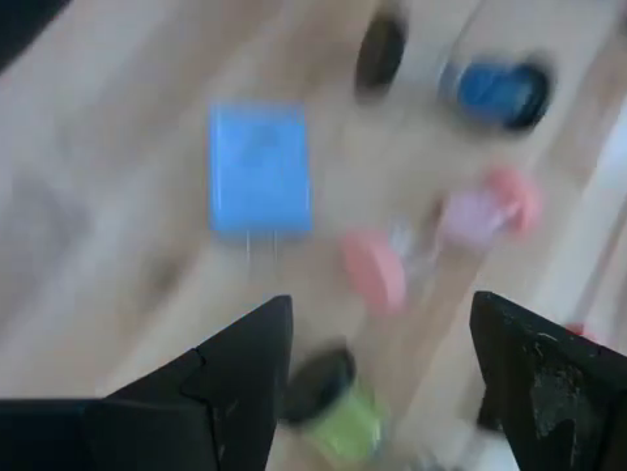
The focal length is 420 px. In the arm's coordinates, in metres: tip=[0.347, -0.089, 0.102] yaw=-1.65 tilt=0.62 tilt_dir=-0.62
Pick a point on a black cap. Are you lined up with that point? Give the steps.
Black cap: at (321, 381)
Spot straight below the gripper: (294, 313)
Error right in the picture ≈ 0.005 m
Error up in the picture ≈ -0.029 m
Picture right, in the arm's axes = (cos(yaw), sin(yaw)) = (cos(-1.65), sin(-1.65)) = (-0.079, -0.997)
Picture up, in the arm's axes = (-sin(yaw), cos(yaw)) = (0.997, -0.079)
Move = error right * picture right + error up * picture up = 0.005 * (-0.079, -0.997) + (-0.029) * (0.997, -0.079) = (-0.029, -0.003) m
Goal = tip + move = (0.347, -0.089) + (-0.029, -0.003) = (0.318, -0.092) m
Length of the move = sqrt((-0.029)^2 + (-0.003)^2) = 0.029 m
Lined up (within 0.02 m)? 0.029 >= 0.02, so no
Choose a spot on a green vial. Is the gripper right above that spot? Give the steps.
Green vial: at (333, 411)
Spot straight below the gripper: (294, 313)
Error right in the picture ≈ 0.009 m
Error up in the picture ≈ -0.040 m
Picture right, in the arm's axes = (cos(yaw), sin(yaw)) = (cos(-1.65), sin(-1.65)) = (-0.079, -0.997)
Picture up, in the arm's axes = (-sin(yaw), cos(yaw)) = (0.997, -0.079)
Move = error right * picture right + error up * picture up = 0.009 * (-0.079, -0.997) + (-0.040) * (0.997, -0.079) = (-0.041, -0.006) m
Goal = tip + move = (0.347, -0.089) + (-0.041, -0.006) = (0.306, -0.095) m
Length of the move = sqrt((-0.041)^2 + (-0.006)^2) = 0.041 m
Lined up (within 0.02 m)? 0.041 >= 0.02, so no
